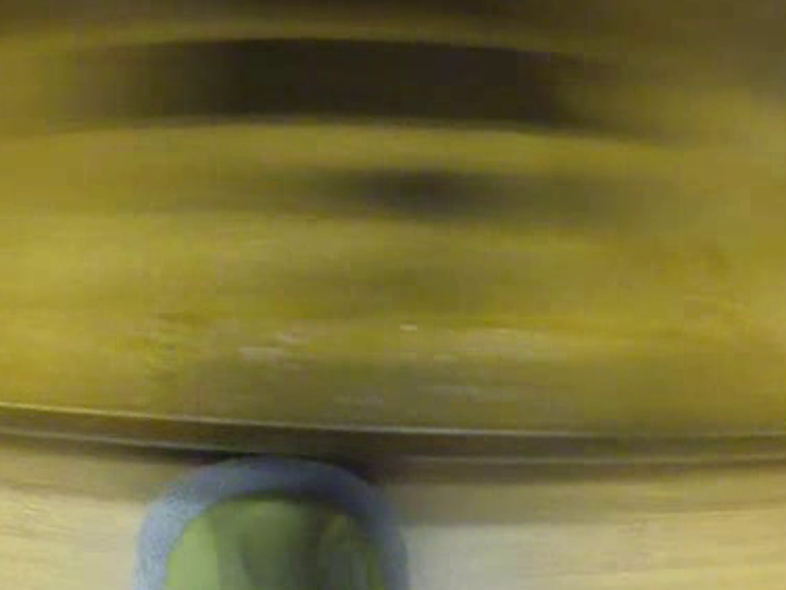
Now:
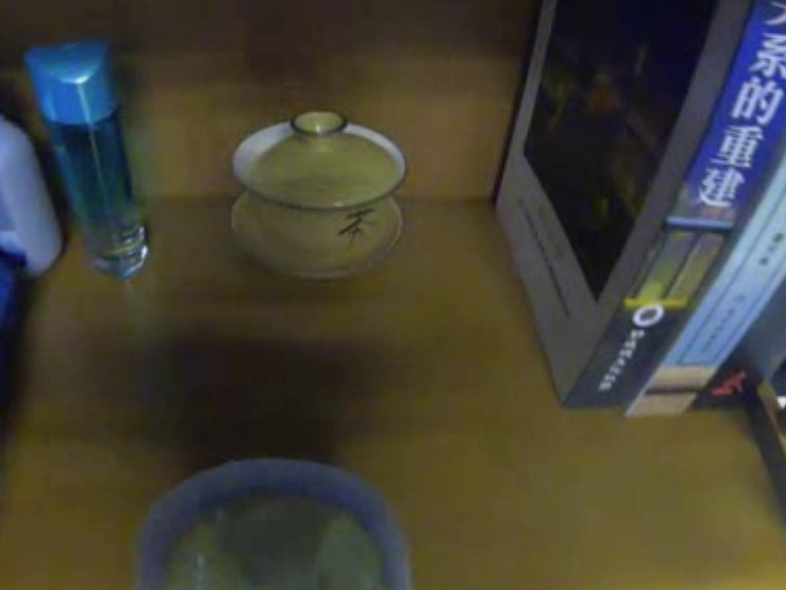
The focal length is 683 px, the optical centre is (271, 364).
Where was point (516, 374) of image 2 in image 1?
out of view
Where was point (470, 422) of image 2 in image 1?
out of view
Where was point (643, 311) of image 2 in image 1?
out of view
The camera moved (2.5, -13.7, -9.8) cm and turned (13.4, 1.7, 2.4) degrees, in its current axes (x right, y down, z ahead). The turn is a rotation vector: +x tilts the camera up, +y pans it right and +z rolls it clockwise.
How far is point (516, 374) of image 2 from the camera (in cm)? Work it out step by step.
Same point in image 1: out of view, so can't triangulate
Estimated depth: about 28.8 cm
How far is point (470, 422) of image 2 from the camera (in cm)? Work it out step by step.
Same point in image 1: out of view, so can't triangulate
Estimated depth: about 27.3 cm
